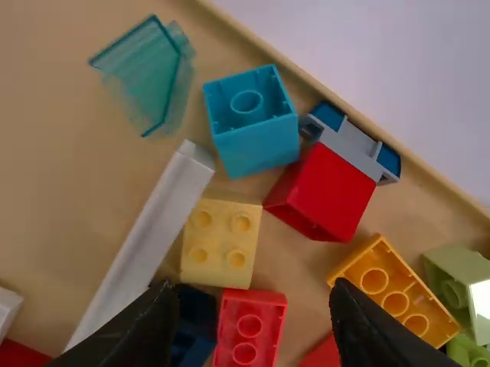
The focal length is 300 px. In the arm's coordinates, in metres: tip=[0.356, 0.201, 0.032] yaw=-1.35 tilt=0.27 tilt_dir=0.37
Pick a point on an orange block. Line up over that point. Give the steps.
Orange block: pixel (393, 290)
Where the gripper would land: (256, 248)
Error right in the image ≈ 0.064 m
Error up in the image ≈ -0.022 m
Image right, in the arm's axes = (cos(yaw), sin(yaw)) = (cos(-1.35), sin(-1.35)) = (0.219, -0.976)
Image up, in the arm's axes = (-sin(yaw), cos(yaw)) = (0.976, 0.219)
Move = error right × image right + error up × image up = 0.064 × (0.219, -0.976) + (-0.022) × (0.976, 0.219) = (-0.007, -0.067) m
Goal = tip + move = (0.356, 0.201) + (-0.007, -0.067) = (0.349, 0.134) m
Distance to move = √((-0.007)² + (-0.067)²) = 0.067 m
Lined up before moving (within 0.02 m)? 0.067 ≥ 0.02, so no
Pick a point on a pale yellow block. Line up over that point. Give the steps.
Pale yellow block: pixel (220, 243)
Where the gripper would land: (256, 248)
Error right in the image ≈ -0.016 m
Error up in the image ≈ 0.003 m
Image right, in the arm's axes = (cos(yaw), sin(yaw)) = (cos(-1.35), sin(-1.35)) = (0.219, -0.976)
Image up, in the arm's axes = (-sin(yaw), cos(yaw)) = (0.976, 0.219)
Move = error right × image right + error up × image up = -0.016 × (0.219, -0.976) + 0.003 × (0.976, 0.219) = (-0.001, 0.016) m
Goal = tip + move = (0.356, 0.201) + (-0.001, 0.016) = (0.355, 0.217) m
Distance to move = √((-0.001)² + 0.016²) = 0.016 m
Lined up before moving (within 0.02 m)? 0.016 < 0.02, so yes
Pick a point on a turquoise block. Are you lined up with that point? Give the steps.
Turquoise block: pixel (256, 146)
Where the gripper would land: (256, 248)
Error right in the image ≈ 0.001 m
Error up in the image ≈ 0.045 m
Image right, in the arm's axes = (cos(yaw), sin(yaw)) = (cos(-1.35), sin(-1.35)) = (0.219, -0.976)
Image up, in the arm's axes = (-sin(yaw), cos(yaw)) = (0.976, 0.219)
Move = error right × image right + error up × image up = 0.001 × (0.219, -0.976) + 0.045 × (0.976, 0.219) = (0.044, 0.009) m
Goal = tip + move = (0.356, 0.201) + (0.044, 0.009) = (0.400, 0.210) m
Distance to move = √(0.044² + 0.009²) = 0.045 m
Lined up (within 0.02 m)? 0.045 ≥ 0.02, so no
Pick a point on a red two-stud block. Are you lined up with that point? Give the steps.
Red two-stud block: pixel (249, 329)
Where the gripper would land: (256, 248)
Error right in the image ≈ -0.004 m
Error up in the image ≈ -0.045 m
Image right, in the arm's axes = (cos(yaw), sin(yaw)) = (cos(-1.35), sin(-1.35)) = (0.219, -0.976)
Image up, in the arm's axes = (-sin(yaw), cos(yaw)) = (0.976, 0.219)
Move = error right × image right + error up × image up = -0.004 × (0.219, -0.976) + (-0.045) × (0.976, 0.219) = (-0.045, -0.006) m
Goal = tip + move = (0.356, 0.201) + (-0.045, -0.006) = (0.311, 0.195) m
Distance to move = √((-0.045)² + (-0.006)²) = 0.045 m
Lined up (within 0.02 m)? 0.045 ≥ 0.02, so no
